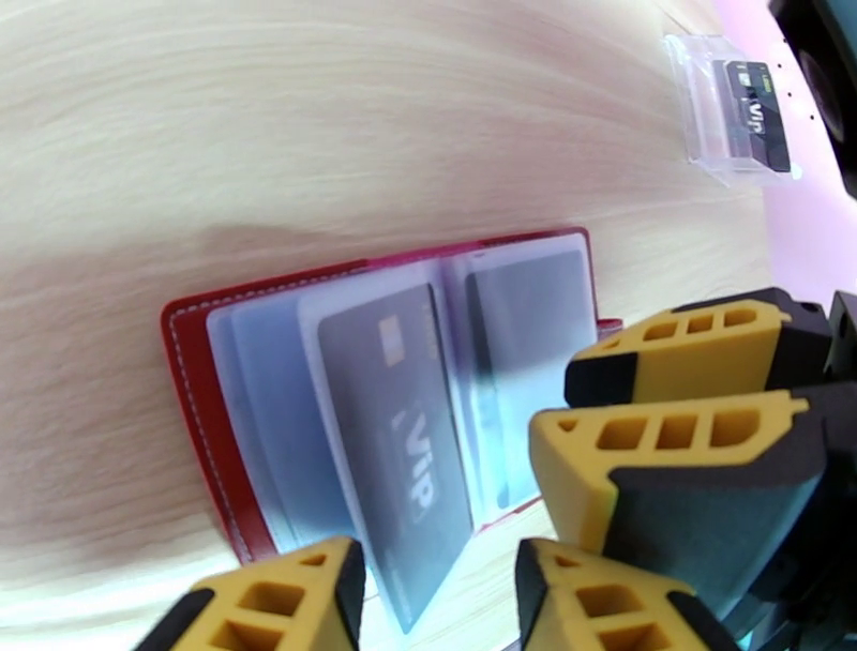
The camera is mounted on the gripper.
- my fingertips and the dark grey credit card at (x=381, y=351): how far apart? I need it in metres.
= 0.049
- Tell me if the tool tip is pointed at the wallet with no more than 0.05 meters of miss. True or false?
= True
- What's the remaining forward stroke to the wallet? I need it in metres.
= 0.023
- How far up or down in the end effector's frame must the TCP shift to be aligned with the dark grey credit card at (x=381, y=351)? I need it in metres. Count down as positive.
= -0.032
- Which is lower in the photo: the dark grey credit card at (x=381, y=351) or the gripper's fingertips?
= The gripper's fingertips
